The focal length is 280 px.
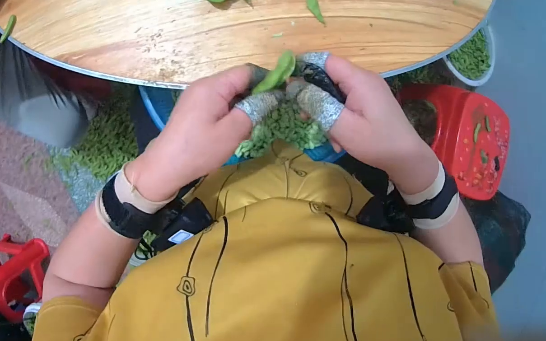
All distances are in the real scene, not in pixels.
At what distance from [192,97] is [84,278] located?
0.207 metres

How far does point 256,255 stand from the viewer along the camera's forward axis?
0.202 meters

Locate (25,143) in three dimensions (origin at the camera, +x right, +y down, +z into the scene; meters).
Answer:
(-1.180, -0.118, 0.948)

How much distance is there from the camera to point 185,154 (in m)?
0.196

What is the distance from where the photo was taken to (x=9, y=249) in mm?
1009

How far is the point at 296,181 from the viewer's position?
31.3cm

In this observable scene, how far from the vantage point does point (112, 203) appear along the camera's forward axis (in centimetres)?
20.4

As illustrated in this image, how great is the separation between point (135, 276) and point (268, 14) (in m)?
0.283

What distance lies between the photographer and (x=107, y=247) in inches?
8.55

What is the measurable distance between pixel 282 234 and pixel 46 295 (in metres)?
0.248

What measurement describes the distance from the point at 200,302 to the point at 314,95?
17.1 centimetres

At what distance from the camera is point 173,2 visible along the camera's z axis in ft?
0.822

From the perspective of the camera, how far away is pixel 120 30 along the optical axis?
9.91 inches

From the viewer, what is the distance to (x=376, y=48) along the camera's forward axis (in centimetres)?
28.8

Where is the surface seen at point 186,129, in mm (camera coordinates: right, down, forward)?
(-63, -30, 195)

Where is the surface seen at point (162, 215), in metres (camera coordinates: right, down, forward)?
(-0.097, 0.042, 0.232)
